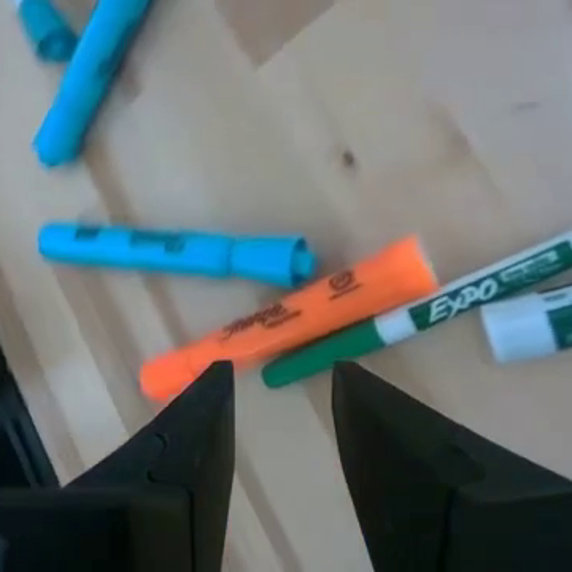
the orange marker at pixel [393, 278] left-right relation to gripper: right
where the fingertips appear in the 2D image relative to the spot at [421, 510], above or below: above
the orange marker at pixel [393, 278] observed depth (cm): 16
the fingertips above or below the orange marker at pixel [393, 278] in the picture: below
